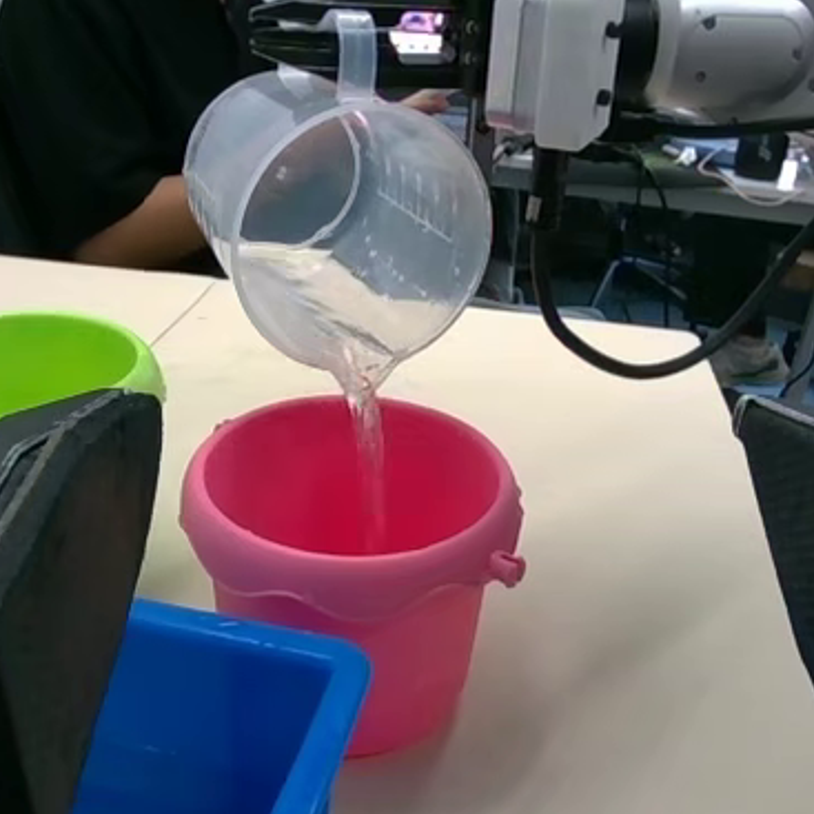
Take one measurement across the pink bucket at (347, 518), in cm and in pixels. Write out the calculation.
Real size ≈ 12.2 cm
Edges: (252, 413), (469, 653)
Apparent size = √((469 - 252)² + (653 - 413)²) = 324 px
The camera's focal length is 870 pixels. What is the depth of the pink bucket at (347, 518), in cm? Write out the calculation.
Depth = focal length × real size / apparent size = 870 × 12.2 / 324 = 32.8 cm
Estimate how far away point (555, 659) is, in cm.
36.0
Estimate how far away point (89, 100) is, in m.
0.933
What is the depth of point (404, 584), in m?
0.267
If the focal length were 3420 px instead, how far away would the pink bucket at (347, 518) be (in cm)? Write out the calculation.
Depth = focal length × real size / apparent size = 3420 × 12.2 / 324 = 128.8 cm
